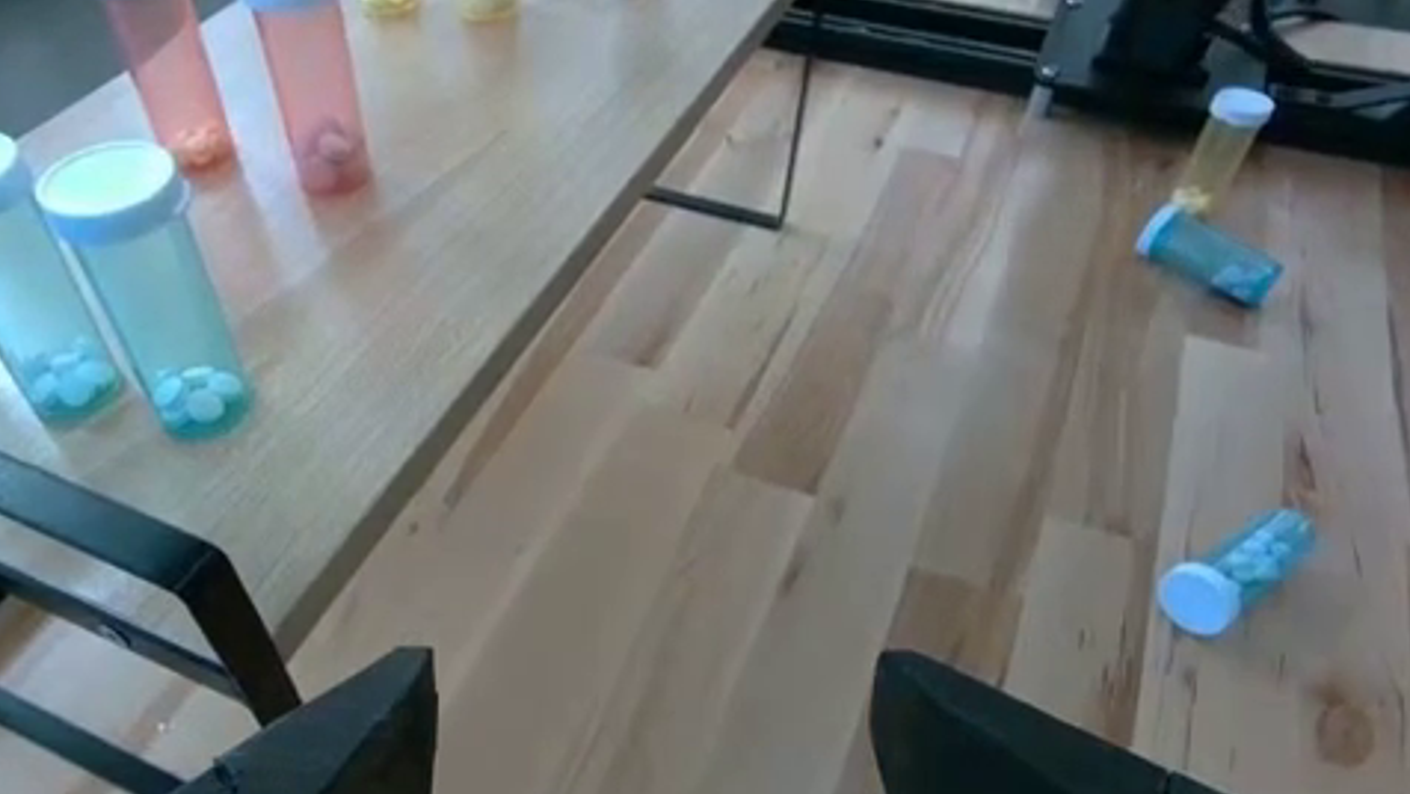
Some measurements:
> Suppose this photo were printed on window glass so it reads correctly from indoors. Seen from indoors, is the pale blue bottle located at column 1215, row 585 to the right or left of the pink bottle located at column 306, row 57?
right
> Laying a cloth over one half of the frame, right or left, which half leaves the white cap located at column 111, row 194 uncovered?
right
> Suppose a fan blew on the white cap located at column 111, row 194 from the side that faces the centre of the picture. Which way would it get pushed, right or left?
left
> Moving a pointer leftward across the image, is the pale blue bottle located at column 1215, row 585 reached after the pink bottle located at column 306, row 57?
no
> Reading the image line by line, starting at the top like a page of text, which of the white cap located at column 111, row 194 or the pale blue bottle located at column 1215, row 585 comes later?
the pale blue bottle
> If the picture were mirrored top-to-bottom, would the pink bottle located at column 306, row 57 then sit nearer the bottom edge than the white cap located at column 111, row 194?
yes
